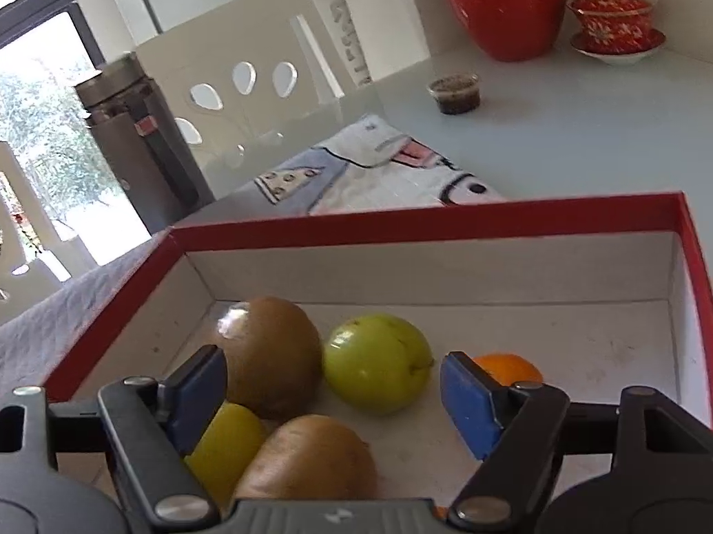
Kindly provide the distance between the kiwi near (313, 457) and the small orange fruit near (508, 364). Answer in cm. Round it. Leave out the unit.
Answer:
9
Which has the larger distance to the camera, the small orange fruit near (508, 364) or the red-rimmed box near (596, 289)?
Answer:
red-rimmed box
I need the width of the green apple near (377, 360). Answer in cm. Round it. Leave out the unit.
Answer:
5
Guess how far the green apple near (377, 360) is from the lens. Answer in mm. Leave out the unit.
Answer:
215
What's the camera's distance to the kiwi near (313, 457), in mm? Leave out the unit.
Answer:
176
